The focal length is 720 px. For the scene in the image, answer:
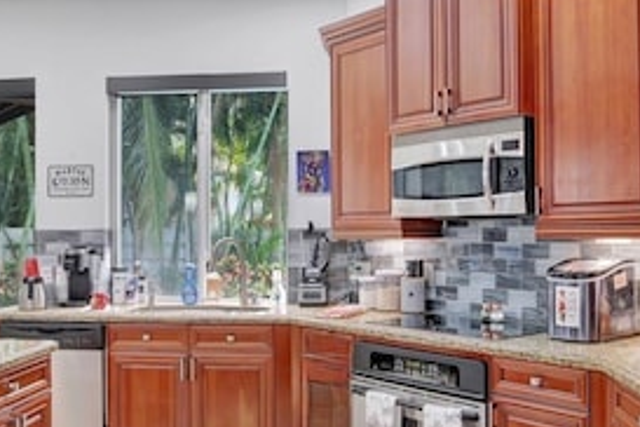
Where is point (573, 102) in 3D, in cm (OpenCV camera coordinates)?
(100, -43, 284)

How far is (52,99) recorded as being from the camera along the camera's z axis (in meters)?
4.68

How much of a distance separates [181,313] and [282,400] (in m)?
0.72

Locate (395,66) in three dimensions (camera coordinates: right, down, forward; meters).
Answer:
(0.37, -0.70, 3.53)

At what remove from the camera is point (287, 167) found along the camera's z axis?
4528mm

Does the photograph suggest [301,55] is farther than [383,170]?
Yes

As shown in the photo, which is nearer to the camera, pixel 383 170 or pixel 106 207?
pixel 383 170

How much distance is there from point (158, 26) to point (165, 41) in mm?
100

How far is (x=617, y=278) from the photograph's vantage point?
282 cm

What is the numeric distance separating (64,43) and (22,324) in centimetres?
186

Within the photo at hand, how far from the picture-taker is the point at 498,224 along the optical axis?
356 centimetres

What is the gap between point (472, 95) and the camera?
3.14m

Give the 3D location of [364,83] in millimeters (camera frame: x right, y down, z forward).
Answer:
(237, -678, 3832)

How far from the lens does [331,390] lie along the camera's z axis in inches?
139

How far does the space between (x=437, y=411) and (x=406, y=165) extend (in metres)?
1.19

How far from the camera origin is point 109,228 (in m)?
4.60

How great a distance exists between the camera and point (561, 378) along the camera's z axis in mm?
2526

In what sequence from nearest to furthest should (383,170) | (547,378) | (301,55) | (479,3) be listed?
(547,378) < (479,3) < (383,170) < (301,55)

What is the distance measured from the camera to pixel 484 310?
10.2ft

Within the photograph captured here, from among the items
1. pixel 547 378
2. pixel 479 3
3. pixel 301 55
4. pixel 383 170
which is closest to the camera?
pixel 547 378

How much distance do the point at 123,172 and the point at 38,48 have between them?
95cm

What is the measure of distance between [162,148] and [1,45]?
48.6 inches
